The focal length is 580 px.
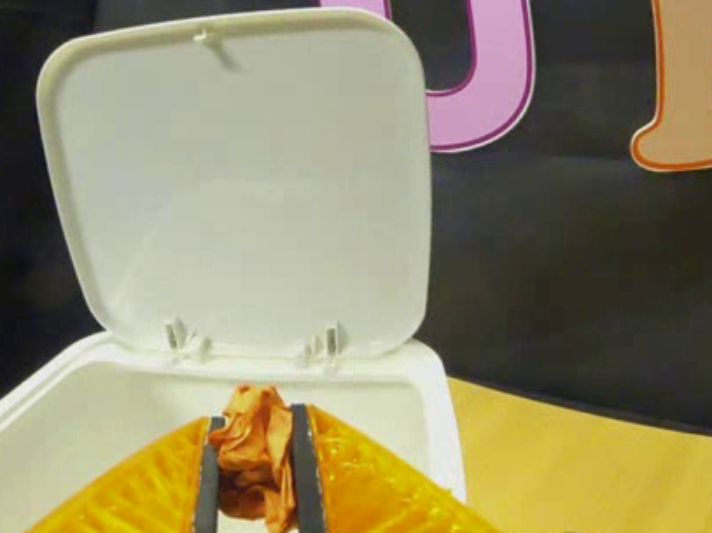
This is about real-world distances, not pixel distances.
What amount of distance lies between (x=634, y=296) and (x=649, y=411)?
16.7cm

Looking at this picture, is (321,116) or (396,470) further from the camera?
(321,116)

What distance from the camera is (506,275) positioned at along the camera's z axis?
67.3cm

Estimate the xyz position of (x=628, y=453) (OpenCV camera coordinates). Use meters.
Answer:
(0.298, 0.227, 0.534)

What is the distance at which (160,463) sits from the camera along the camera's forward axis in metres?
0.119

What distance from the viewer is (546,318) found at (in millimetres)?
659

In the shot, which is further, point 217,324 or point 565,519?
point 565,519

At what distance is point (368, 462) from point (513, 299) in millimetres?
583

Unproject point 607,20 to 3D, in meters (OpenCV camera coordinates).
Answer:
(0.273, -0.271, 0.504)

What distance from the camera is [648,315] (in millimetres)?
588

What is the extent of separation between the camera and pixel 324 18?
22.9cm

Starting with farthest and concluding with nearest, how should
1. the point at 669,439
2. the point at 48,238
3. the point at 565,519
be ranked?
the point at 48,238 → the point at 669,439 → the point at 565,519

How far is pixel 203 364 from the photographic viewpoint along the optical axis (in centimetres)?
30.1

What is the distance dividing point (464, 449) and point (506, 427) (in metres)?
0.065

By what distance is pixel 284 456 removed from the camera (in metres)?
0.133

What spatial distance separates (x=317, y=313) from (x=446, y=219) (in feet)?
1.390

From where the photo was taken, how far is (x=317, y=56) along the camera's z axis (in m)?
0.237

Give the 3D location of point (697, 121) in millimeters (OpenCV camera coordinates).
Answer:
(351, -148, 489)

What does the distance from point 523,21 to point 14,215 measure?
0.809 m

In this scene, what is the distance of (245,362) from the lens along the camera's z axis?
30.5 cm

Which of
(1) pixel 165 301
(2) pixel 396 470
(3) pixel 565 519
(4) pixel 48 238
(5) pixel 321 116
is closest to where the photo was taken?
(2) pixel 396 470

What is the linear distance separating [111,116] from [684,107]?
52.2 centimetres

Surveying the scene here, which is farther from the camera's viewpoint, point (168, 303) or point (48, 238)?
point (48, 238)
